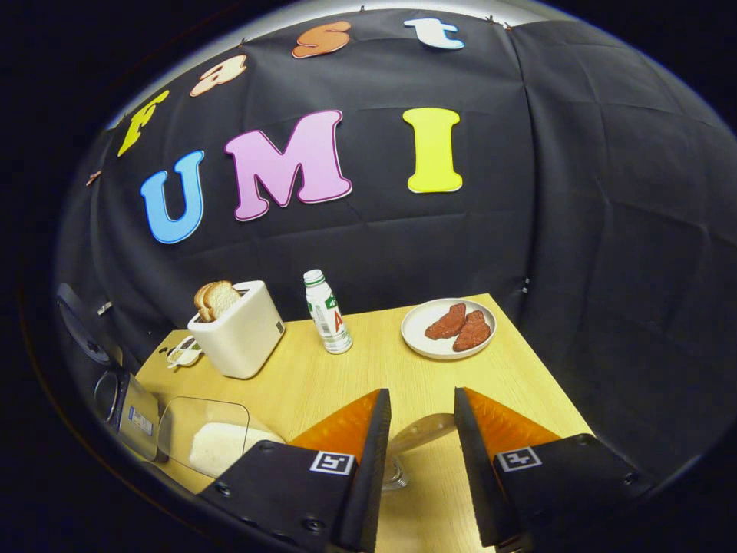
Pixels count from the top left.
Q: Is point (583, 244) nearer to the camera than the wooden table located at (386, 369), or the other way round?
A: The wooden table located at (386, 369) is closer to the camera.
Q: Which object lies further away from the lens, the small bottle located at (328, 312) or point (247, 244)?
A: Point (247, 244) is further away.
Q: How far away does the white toaster located at (239, 337) sit from the point where this was shot, in m?
A: It's roughly 0.445 m from the lens.
Q: distance camera point (305, 177)
Measure in m.
A: Roughly 0.622 m.
Q: Say how far the small bottle located at (328, 312) is from the wooden table located at (386, 369). Measure in m.
A: I'd say 0.164 m.
Q: how far away is point (509, 405) from the camera in this shot
Measure in m.
A: Its depth is about 0.272 m.
Q: depth check: point (619, 219) beyond point (472, 132)?
A: Nope.
Q: From where this photo was taken, how far away is point (423, 220), in m?
A: Looks like 0.671 m.
